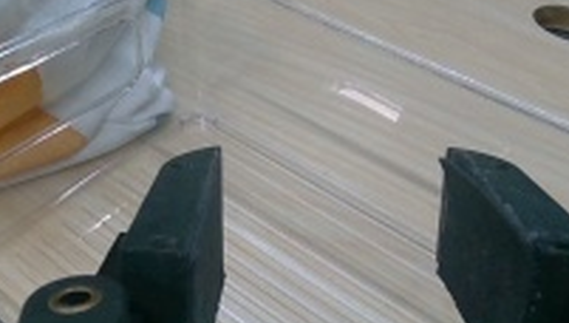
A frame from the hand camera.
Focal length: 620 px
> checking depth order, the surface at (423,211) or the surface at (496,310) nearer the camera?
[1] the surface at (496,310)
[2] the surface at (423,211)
[1]
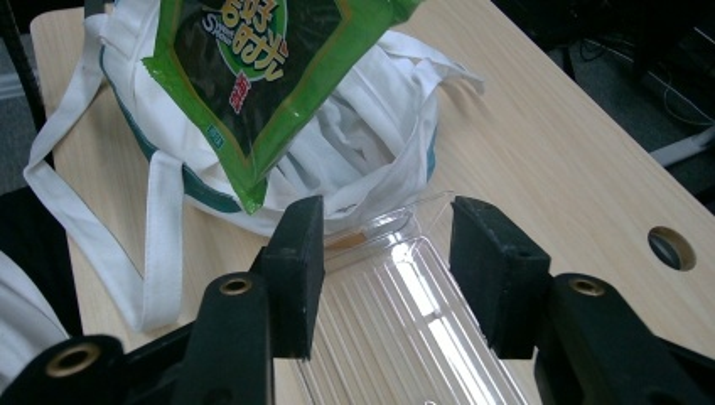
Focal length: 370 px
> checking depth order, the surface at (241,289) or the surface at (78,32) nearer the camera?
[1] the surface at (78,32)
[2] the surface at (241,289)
[2]
